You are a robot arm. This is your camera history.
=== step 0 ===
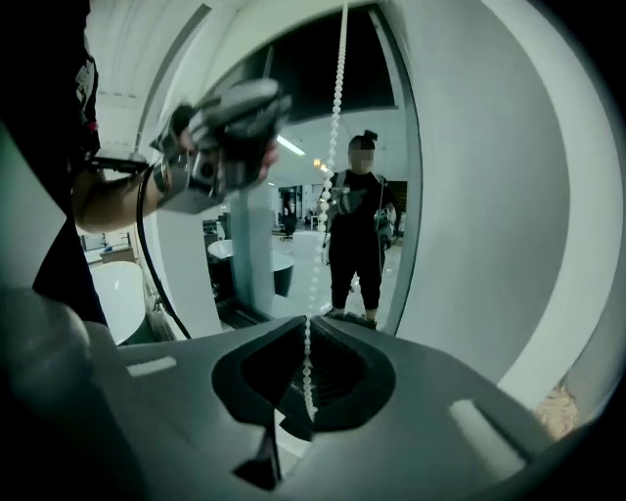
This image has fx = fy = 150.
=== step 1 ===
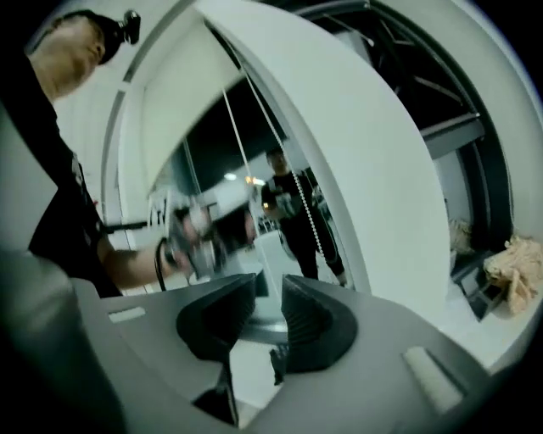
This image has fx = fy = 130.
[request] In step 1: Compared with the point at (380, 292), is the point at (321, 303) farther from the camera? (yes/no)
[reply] No.
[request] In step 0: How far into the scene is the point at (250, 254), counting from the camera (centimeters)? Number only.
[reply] 77.6
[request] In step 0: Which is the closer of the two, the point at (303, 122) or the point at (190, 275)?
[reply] point at (190, 275)
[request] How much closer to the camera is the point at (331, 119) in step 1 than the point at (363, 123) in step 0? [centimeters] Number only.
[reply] 192.8
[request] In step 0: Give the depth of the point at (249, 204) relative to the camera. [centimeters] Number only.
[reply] 72.4
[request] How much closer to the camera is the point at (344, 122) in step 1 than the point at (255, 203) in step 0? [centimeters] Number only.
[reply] 67.1
